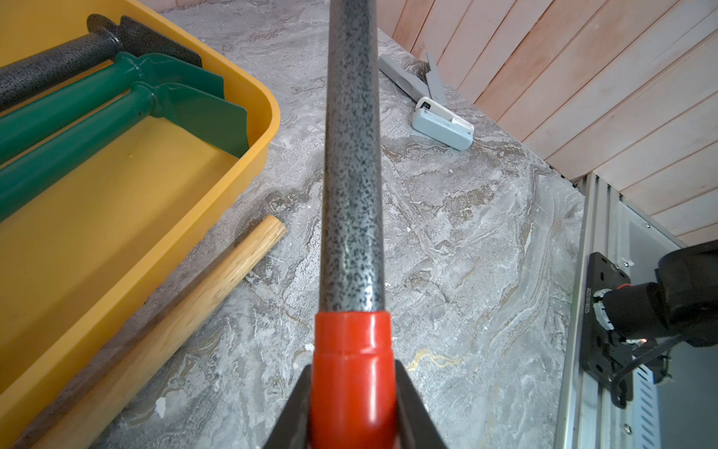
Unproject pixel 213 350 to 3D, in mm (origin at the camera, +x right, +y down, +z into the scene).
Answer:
(-117, 95, 211)

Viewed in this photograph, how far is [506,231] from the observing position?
37.6 cm

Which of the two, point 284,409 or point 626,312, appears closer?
point 284,409

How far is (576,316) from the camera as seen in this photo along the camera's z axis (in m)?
0.341

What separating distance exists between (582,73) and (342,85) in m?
0.575

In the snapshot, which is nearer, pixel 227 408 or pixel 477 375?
pixel 227 408

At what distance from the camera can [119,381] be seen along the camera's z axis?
0.173 meters

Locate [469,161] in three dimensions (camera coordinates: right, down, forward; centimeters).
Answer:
(19.5, -10.7, 41.9)

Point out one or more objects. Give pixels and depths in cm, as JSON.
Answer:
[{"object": "red handle", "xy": [353, 365], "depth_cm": 6.5}, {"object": "wooden-handled hammer", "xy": [175, 323], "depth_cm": 19.5}, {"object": "speckled grey shaft", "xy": [352, 175], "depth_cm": 8.3}]

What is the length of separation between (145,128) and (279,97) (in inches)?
6.28

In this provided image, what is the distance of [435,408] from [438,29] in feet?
2.045

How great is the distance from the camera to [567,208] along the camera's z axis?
1.462ft

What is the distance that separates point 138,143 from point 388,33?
0.546m

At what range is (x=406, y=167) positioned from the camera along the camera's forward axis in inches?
14.50

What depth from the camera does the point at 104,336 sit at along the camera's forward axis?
0.172 metres

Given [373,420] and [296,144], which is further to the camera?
[296,144]

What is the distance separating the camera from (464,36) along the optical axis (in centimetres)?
50.5

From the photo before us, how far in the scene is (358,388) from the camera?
0.063 meters
